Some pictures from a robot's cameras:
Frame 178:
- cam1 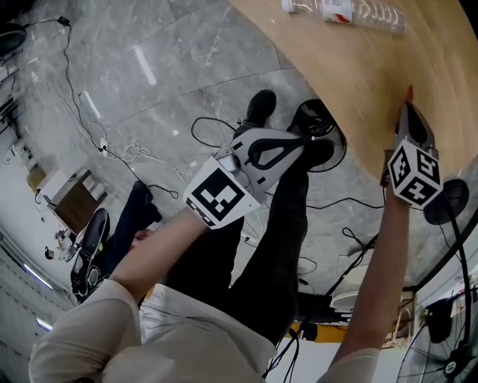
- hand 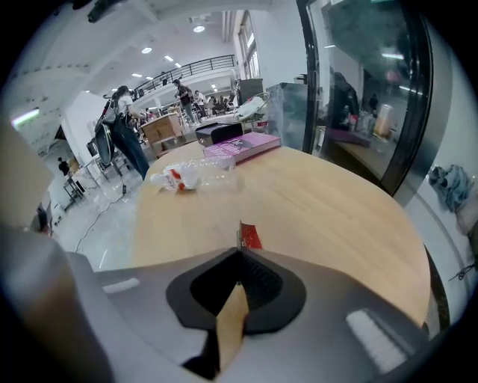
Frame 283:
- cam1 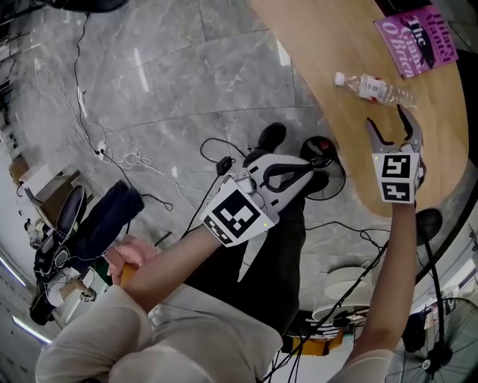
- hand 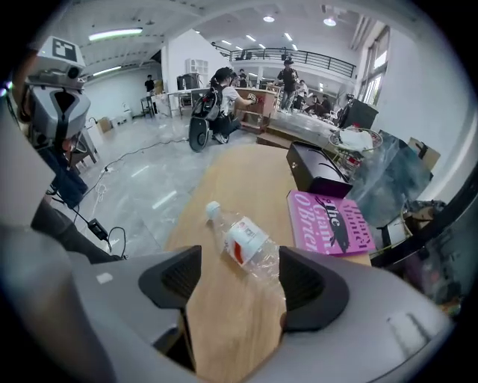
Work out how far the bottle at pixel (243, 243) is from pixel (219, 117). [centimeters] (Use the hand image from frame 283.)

Roughly 144.9 cm in a straight line.

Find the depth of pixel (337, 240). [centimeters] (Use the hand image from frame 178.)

Approximately 12.1 cm.

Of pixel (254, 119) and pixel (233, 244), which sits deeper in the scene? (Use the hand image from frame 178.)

That's pixel (254, 119).

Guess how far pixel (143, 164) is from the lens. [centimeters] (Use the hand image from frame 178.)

About 118.8 cm.

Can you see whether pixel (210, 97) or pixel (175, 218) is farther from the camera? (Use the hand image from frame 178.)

Pixel (210, 97) is more distant.

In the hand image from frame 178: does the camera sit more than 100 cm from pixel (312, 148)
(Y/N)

N.

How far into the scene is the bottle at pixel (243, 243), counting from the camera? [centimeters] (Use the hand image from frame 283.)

Close to 14.8 cm.

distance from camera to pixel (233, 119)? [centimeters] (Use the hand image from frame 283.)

Around 131.3 cm.

